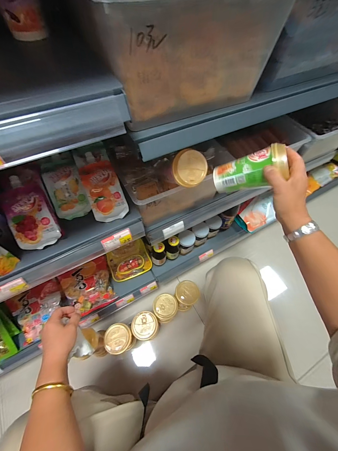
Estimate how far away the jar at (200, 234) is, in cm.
82.8
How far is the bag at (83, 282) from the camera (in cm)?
71.9
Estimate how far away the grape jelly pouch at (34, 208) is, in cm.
41.9
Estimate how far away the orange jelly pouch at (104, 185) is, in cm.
45.6
